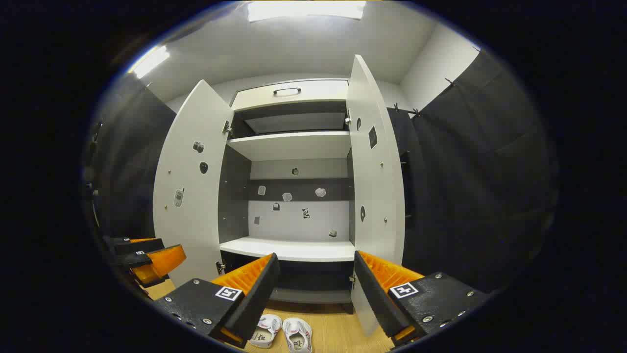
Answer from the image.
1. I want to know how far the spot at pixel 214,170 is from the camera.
It's roughly 46.9 centimeters from the lens.
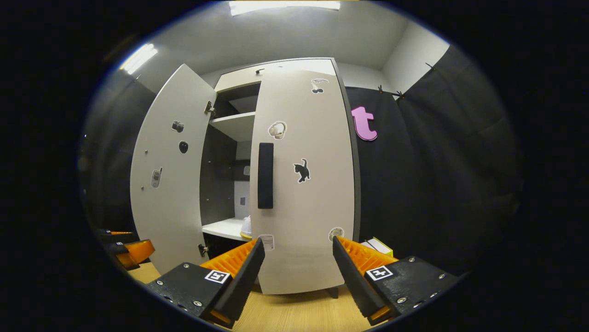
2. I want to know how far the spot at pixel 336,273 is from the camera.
It's roughly 29.5 centimeters from the lens.
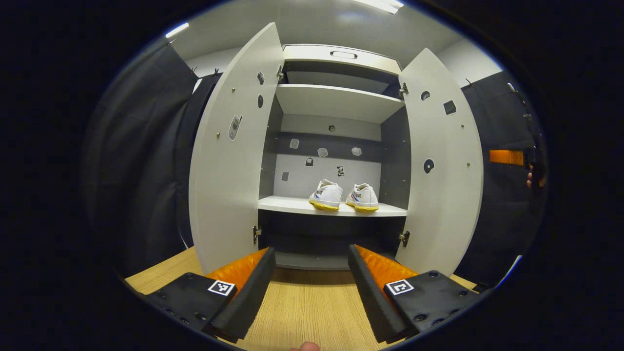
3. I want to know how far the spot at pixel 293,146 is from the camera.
It's roughly 72.1 centimeters from the lens.
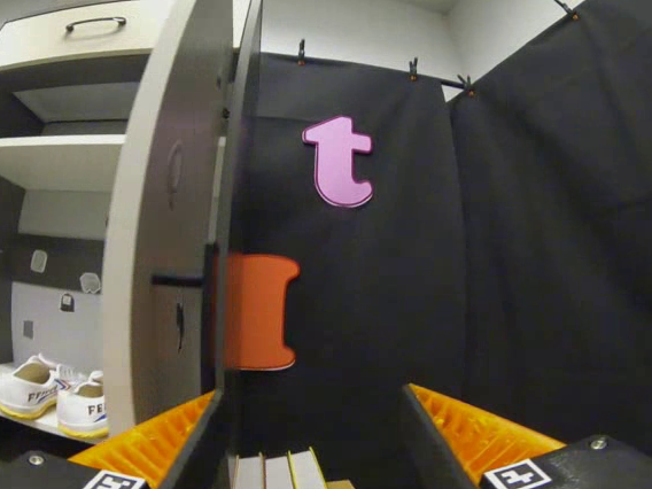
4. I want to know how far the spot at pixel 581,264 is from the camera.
It's roughly 60.8 centimeters from the lens.
